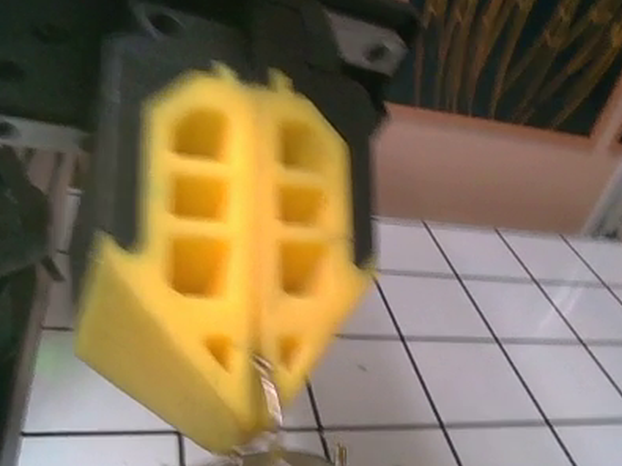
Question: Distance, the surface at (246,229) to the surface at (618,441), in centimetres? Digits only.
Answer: 51

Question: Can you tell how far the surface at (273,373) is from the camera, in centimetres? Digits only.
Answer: 10

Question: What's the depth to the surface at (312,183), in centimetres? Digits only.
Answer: 12

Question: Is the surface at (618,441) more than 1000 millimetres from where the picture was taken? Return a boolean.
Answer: False

